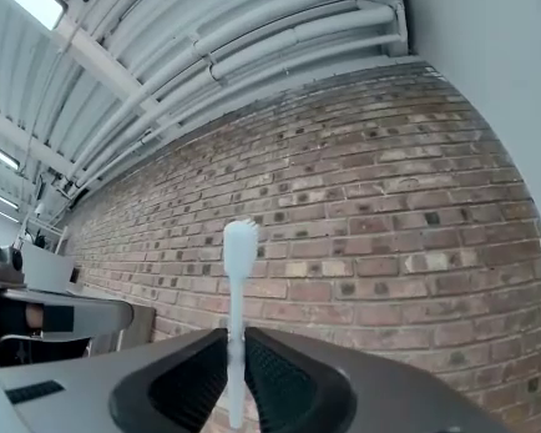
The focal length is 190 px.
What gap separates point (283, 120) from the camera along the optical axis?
0.876 m

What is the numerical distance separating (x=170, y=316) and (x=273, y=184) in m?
0.628

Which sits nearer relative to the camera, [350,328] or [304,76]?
[350,328]

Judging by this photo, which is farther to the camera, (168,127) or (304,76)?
(168,127)

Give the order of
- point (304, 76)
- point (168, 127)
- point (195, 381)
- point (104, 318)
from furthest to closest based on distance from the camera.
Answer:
point (168, 127), point (304, 76), point (104, 318), point (195, 381)

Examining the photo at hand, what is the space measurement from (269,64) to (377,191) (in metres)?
0.866

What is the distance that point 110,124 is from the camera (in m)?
1.050

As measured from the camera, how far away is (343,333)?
0.398m

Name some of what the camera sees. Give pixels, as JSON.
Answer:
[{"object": "white toothbrush", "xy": [239, 251]}]

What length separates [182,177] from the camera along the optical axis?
976 mm

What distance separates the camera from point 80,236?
1.395 metres

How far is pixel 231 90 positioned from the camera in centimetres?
98.4

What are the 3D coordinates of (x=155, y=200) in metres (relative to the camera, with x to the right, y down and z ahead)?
(-0.672, -0.109, 0.987)

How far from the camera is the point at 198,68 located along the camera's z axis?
1.031 metres

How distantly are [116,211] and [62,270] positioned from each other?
0.683 metres

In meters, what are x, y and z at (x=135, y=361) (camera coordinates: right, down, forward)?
(-0.048, 0.052, 0.046)

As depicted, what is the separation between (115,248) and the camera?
0.946m

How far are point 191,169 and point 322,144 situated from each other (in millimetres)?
684
